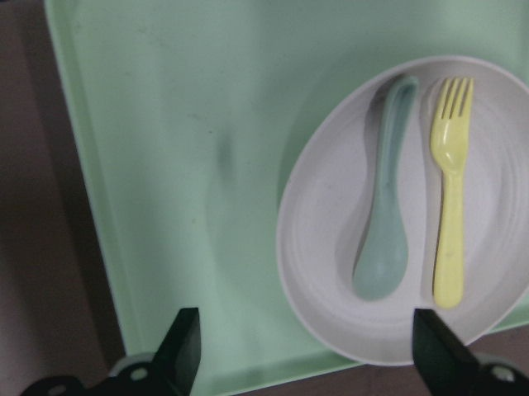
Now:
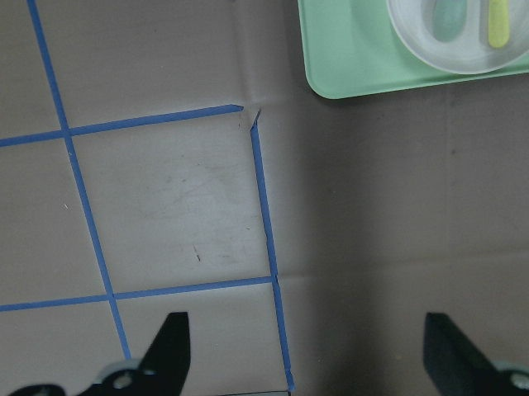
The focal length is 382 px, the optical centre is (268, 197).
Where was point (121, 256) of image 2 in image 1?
out of view
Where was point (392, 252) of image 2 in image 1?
out of view
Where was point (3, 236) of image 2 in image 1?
out of view
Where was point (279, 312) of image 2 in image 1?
out of view
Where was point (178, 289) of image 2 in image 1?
out of view
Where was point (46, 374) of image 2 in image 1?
out of view
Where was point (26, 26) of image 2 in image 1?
out of view
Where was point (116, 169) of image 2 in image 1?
out of view
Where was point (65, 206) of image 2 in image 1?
out of view
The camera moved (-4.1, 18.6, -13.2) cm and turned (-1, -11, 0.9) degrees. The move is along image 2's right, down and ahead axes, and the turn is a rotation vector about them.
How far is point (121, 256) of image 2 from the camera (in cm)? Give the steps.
Same point in image 1: out of view, so can't triangulate
Depth ≈ 53.5 cm
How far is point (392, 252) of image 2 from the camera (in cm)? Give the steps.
Same point in image 1: out of view, so can't triangulate
Depth ≈ 52.4 cm
